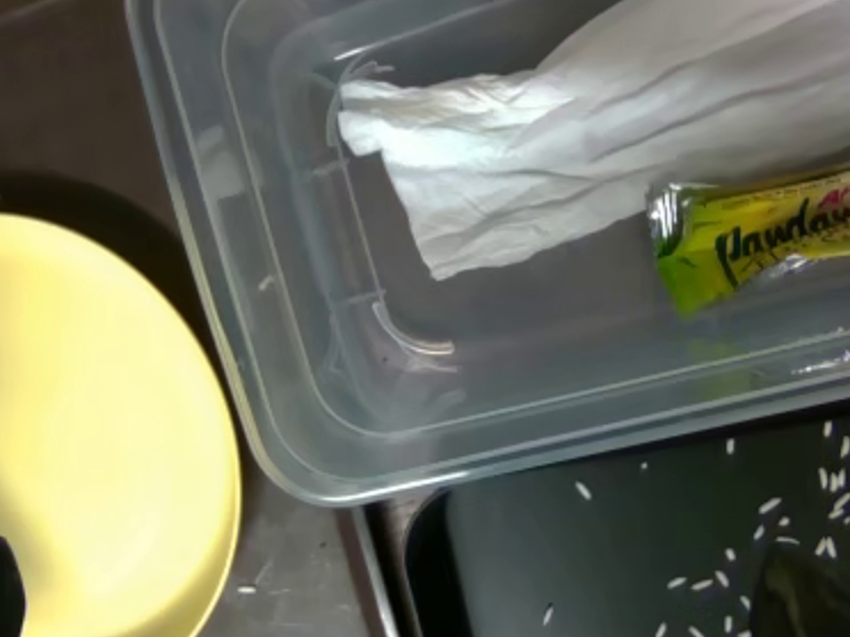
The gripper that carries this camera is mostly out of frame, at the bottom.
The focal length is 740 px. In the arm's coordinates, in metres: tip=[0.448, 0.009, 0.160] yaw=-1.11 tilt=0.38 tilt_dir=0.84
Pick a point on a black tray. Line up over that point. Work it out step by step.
Black tray: pixel (517, 546)
Where the gripper would land: (423, 476)
Offset right in the picture ≈ 0.025 m
Offset up in the picture ≈ -0.051 m
Picture right, in the arm's axes = (cos(yaw), sin(yaw)) = (cos(-1.11), sin(-1.11)) = (0.445, -0.896)
Picture up, in the arm's axes = (-sin(yaw), cos(yaw)) = (0.896, 0.445)
Move = offset right × picture right + offset up × picture up = 0.025 × (0.445, -0.896) + (-0.051) × (0.896, 0.445) = (-0.035, -0.045) m
Goal = tip + move = (0.448, 0.009) + (-0.035, -0.045) = (0.413, -0.036) m
Distance to move = √((-0.035)² + (-0.045)²) = 0.057 m
Lined up before moving (within 0.02 m)? 0.057 ≥ 0.02, so no
